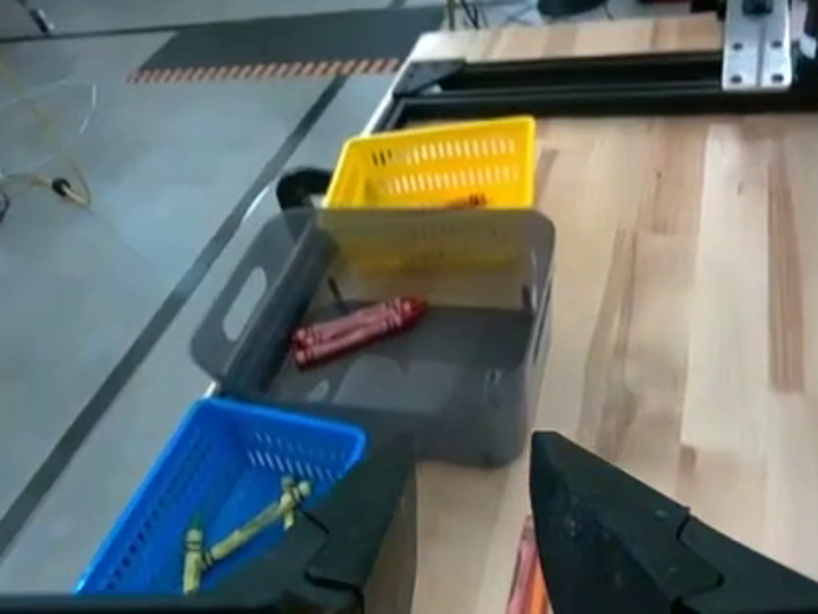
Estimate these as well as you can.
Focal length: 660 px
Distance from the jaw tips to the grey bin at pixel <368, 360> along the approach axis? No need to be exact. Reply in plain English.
32 centimetres from the fingertips.

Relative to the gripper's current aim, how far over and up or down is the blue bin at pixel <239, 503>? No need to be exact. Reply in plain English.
Go 12 centimetres left and 17 centimetres down.

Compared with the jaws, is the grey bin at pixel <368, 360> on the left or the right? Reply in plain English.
I'm going with left.

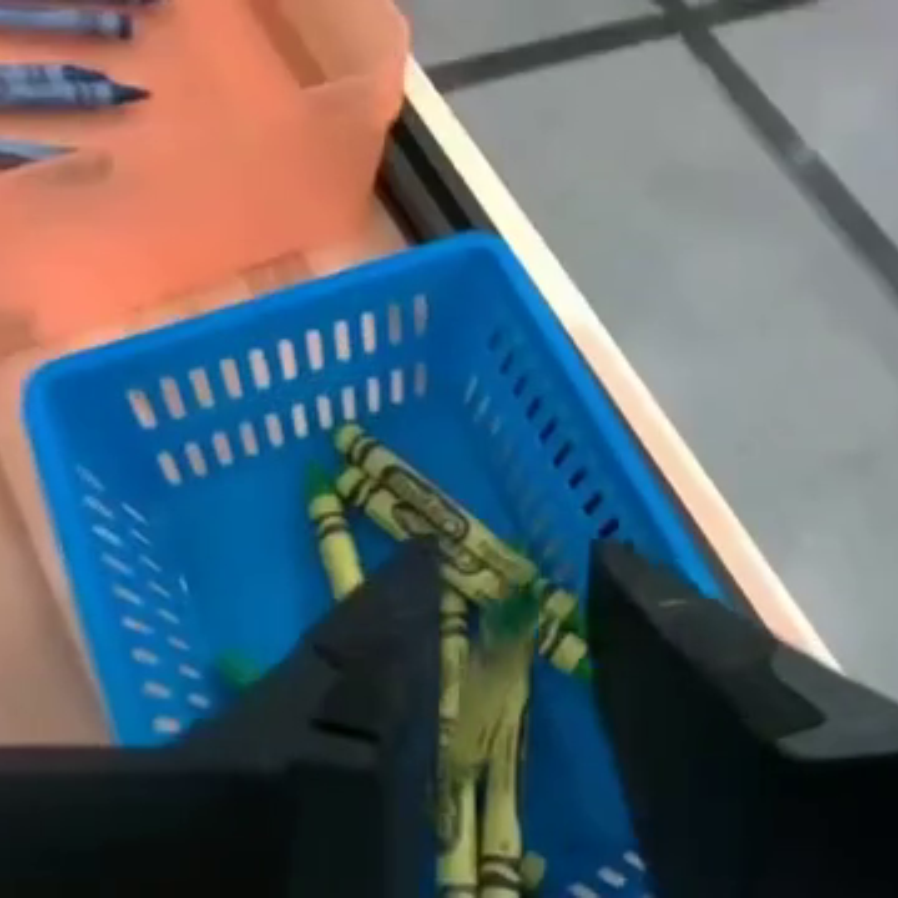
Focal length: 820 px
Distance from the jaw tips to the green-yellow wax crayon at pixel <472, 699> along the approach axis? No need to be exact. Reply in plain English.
6 centimetres from the fingertips.

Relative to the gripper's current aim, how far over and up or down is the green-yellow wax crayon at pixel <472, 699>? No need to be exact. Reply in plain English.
Go 1 centimetre left and 7 centimetres down.

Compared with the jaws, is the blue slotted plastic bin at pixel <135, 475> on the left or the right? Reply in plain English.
I'm going with left.

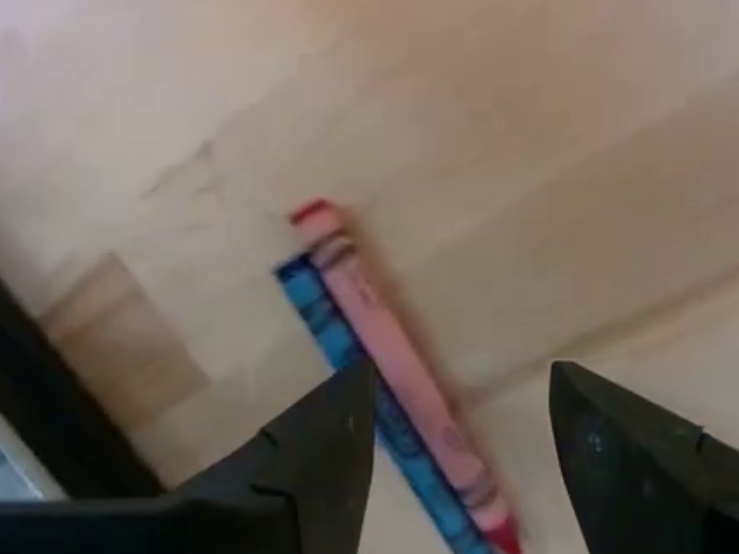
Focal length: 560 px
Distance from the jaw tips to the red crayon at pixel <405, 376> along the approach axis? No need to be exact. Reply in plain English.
1 centimetre from the fingertips.

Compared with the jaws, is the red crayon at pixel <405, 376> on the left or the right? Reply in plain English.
I'm going with left.

